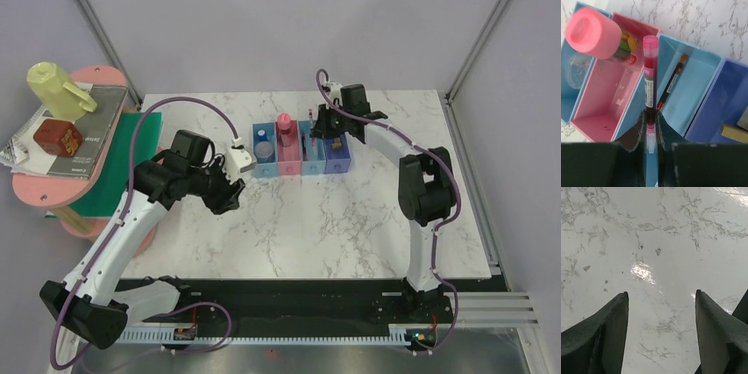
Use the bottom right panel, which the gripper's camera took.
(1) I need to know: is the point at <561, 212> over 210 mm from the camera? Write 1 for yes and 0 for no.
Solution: 1
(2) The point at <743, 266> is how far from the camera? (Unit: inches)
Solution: About 14 in.
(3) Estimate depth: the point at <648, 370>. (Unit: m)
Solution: About 0.40 m.
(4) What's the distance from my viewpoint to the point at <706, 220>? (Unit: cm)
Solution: About 34 cm.
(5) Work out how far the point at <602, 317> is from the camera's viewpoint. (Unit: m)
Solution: About 0.10 m.
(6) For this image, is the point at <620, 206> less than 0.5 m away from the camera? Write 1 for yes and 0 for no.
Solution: 1
